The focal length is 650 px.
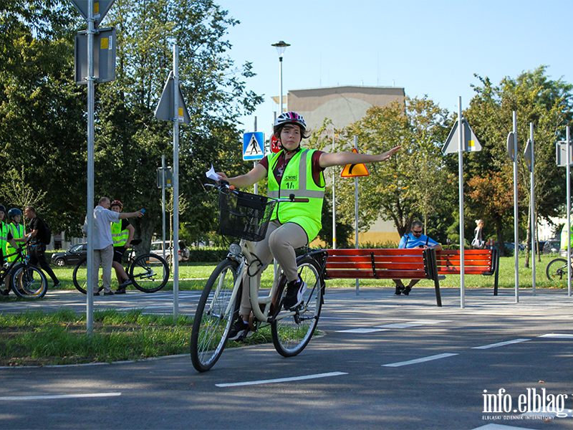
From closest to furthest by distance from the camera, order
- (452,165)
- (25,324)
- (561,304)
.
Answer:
(25,324)
(561,304)
(452,165)

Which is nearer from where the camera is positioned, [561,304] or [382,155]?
[382,155]

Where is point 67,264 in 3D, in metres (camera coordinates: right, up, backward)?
(-14.32, -3.26, -42.19)

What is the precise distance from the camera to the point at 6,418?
3746 millimetres

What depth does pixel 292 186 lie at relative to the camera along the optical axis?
575 centimetres

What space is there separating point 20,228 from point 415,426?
1200cm

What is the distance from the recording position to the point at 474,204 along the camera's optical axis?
170 ft

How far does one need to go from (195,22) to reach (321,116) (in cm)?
3346

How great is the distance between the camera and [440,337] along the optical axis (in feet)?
23.6

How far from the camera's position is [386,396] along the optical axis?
4.29m

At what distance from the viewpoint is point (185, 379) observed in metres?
4.86

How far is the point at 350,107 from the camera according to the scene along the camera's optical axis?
67897 millimetres

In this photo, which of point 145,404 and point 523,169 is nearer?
point 145,404

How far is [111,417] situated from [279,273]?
238 centimetres

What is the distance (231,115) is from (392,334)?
98.6 feet

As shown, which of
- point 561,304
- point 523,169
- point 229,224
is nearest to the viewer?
point 229,224

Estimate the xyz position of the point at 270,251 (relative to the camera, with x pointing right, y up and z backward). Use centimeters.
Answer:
(-14, -31, -556)

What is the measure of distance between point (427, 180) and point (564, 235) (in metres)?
27.1

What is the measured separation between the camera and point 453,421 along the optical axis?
3.71 metres

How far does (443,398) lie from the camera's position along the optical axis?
168 inches

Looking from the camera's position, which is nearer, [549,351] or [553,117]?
[549,351]

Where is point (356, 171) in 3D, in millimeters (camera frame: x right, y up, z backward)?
(1368, 850, -12749)

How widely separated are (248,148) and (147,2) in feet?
85.2
